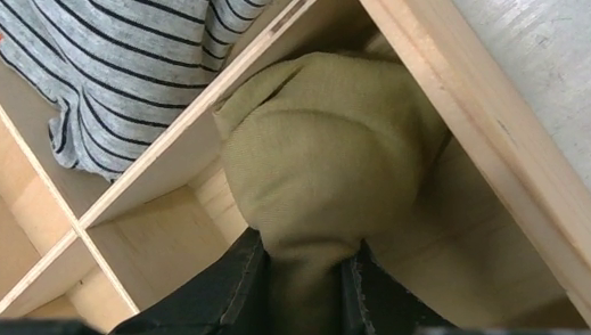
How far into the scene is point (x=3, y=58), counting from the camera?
Roughly 15.3 cm
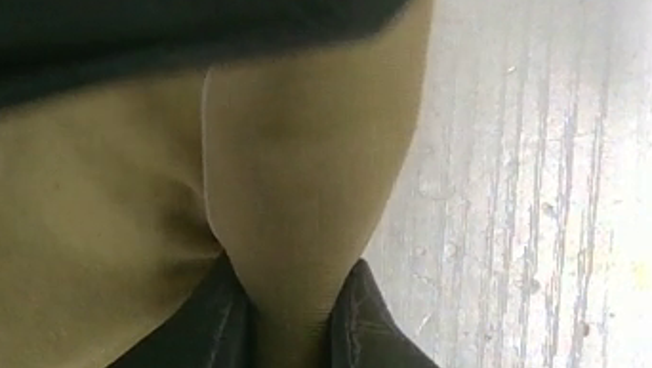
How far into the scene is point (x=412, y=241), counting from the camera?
Roughly 15.6 cm
